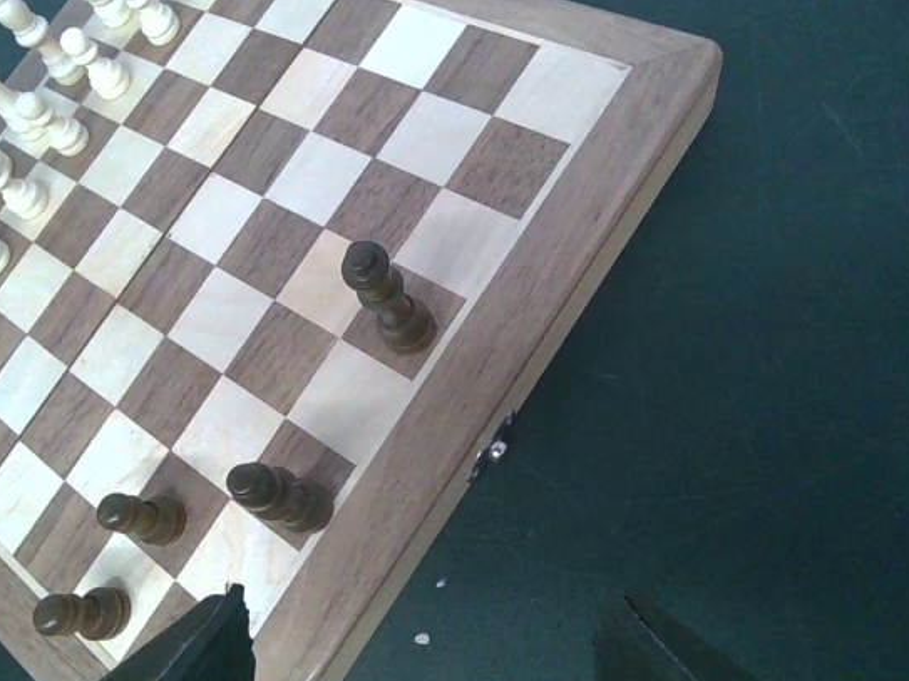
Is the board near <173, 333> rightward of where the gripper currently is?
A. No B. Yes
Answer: A.
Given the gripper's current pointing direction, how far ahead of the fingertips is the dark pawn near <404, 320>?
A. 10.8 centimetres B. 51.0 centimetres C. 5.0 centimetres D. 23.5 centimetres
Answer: A.
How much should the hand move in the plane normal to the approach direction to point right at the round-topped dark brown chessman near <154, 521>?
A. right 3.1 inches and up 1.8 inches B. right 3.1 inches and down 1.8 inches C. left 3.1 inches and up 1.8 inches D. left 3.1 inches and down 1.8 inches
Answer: D.
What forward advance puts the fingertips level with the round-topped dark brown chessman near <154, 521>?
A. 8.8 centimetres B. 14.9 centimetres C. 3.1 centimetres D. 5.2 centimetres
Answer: A.
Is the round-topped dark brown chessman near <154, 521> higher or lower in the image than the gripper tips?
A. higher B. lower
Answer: A.
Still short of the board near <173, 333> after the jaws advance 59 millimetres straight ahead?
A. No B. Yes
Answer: B.
